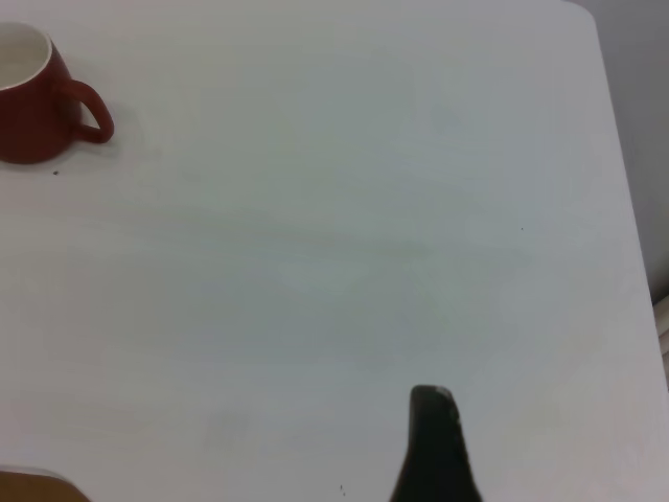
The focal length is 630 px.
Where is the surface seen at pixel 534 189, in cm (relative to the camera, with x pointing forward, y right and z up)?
(59.6, 19.2, 6.2)

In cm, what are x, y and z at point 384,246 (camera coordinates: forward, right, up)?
(55.0, 4.8, 0.9)

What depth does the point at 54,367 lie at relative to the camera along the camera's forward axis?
18.49 inches

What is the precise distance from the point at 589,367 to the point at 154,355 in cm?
34.2

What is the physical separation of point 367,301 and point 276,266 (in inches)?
3.20

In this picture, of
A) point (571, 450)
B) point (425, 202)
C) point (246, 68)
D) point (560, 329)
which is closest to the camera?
point (571, 450)

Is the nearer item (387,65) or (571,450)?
(571,450)

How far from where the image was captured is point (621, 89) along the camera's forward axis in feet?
2.594

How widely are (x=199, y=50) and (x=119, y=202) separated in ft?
0.629

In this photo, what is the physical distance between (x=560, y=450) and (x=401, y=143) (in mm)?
301

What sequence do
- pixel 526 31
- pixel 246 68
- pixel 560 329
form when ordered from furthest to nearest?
pixel 526 31 → pixel 246 68 → pixel 560 329

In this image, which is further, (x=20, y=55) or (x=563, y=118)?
(x=563, y=118)

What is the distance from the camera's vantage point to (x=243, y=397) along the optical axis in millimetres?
473

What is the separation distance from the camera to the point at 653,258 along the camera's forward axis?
1.089m

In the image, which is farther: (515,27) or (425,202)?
(515,27)

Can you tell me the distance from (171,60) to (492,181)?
332 mm

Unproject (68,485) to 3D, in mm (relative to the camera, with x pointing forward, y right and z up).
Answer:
(430, -175, -154)

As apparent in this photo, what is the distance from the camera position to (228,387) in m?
0.476

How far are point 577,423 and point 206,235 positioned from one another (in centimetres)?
33.0

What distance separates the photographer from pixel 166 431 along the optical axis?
45.5cm

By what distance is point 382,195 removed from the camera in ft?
1.890

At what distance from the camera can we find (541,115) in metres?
0.643

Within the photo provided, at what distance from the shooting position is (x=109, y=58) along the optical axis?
24.44 inches
